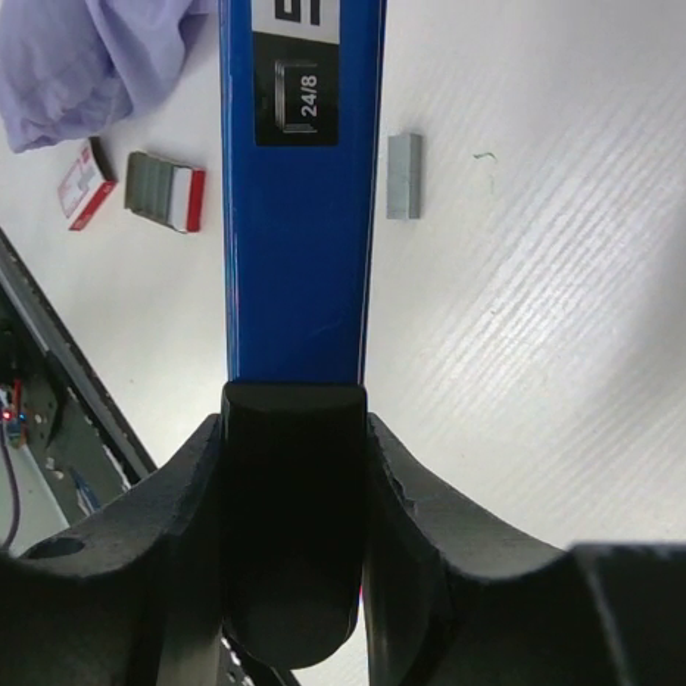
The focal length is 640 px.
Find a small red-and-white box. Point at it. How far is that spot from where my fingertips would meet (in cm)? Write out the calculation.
Where the fingertips would meet: at (293, 424), depth ≈ 15.0 cm
Small red-and-white box: at (89, 184), depth ≈ 46.0 cm
Ahead = object depth − fingertip depth = 46.0 − 15.0 = 31.0 cm
Right of the fingertips ≈ -15.1 cm
Down from the fingertips ≈ -13.8 cm
Straight-line distance = √(ahead² + right² + down²) = √(31.0² + (-15.1)² + (-13.8)²) = 37.1 cm
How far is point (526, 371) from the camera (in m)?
0.257
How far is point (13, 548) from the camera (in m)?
0.691
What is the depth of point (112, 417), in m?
0.515
